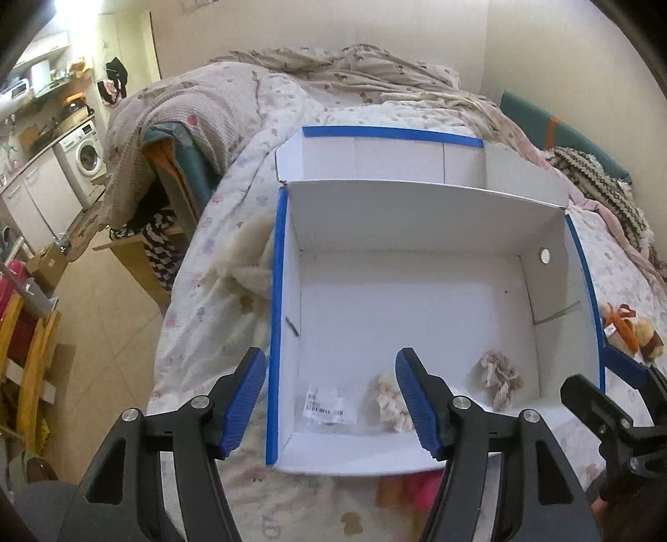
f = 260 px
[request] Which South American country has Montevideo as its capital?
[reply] Uruguay
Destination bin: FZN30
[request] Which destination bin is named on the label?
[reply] The destination bin is FZN30.
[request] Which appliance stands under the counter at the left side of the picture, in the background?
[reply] It is a white front-loading washing machine.
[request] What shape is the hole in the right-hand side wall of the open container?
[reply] Round
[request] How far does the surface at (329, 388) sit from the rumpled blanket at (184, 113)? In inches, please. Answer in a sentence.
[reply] In the real scene, the rumpled blanket at (184, 113) and the surface at (329, 388) are separated by 20.1 in, point to point.
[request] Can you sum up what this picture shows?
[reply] Black gripper jaws with blue pads are in front of an open white box with blue edging that holds a few small items on a messy bed, with a kitchen area in the background.
